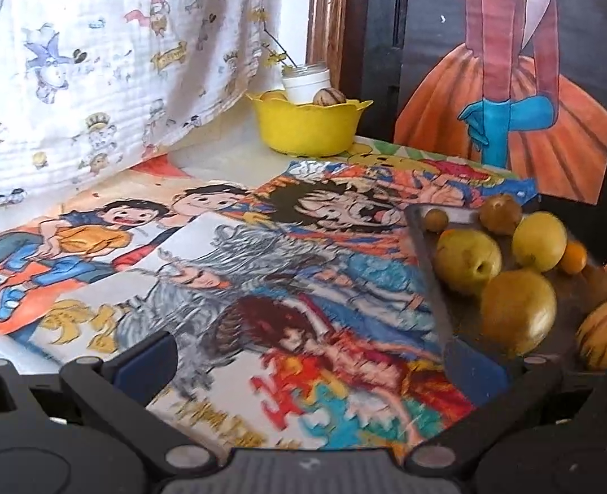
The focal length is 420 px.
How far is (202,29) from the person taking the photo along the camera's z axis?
551 millimetres

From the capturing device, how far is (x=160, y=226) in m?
0.404

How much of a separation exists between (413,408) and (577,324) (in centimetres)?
17.6

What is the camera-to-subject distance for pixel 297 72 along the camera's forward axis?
656 mm

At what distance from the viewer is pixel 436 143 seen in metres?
1.007

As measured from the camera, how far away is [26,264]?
0.958 feet

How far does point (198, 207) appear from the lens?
1.511 feet

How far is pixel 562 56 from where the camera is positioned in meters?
0.818

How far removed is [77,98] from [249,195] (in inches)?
9.45

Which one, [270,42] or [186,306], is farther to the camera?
[270,42]

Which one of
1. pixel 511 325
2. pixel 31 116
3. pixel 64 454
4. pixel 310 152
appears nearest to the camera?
pixel 64 454

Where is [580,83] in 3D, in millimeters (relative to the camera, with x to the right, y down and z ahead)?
(699, -407, 828)

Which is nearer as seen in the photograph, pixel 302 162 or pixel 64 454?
pixel 64 454

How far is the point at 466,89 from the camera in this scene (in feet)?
3.050

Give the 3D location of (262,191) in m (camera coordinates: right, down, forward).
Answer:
(-0.053, -0.070, 0.530)

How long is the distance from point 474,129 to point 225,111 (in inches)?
25.48

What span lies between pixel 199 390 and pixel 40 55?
1.038ft

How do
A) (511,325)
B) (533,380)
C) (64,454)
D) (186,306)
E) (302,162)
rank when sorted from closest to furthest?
1. (64,454)
2. (533,380)
3. (511,325)
4. (186,306)
5. (302,162)

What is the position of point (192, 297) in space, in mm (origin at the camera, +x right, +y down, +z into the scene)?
(-77, 35, 284)

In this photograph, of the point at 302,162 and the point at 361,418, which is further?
the point at 302,162

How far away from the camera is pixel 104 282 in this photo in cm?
28.5

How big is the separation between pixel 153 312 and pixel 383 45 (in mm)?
928

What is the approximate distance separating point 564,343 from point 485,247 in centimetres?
9.7
